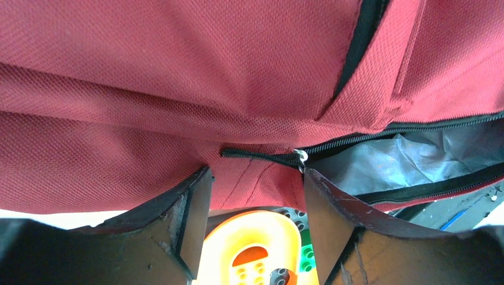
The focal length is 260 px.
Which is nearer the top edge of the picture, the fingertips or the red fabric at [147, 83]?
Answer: the red fabric at [147, 83]
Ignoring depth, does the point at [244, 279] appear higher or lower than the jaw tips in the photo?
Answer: lower
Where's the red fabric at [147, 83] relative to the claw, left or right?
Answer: left
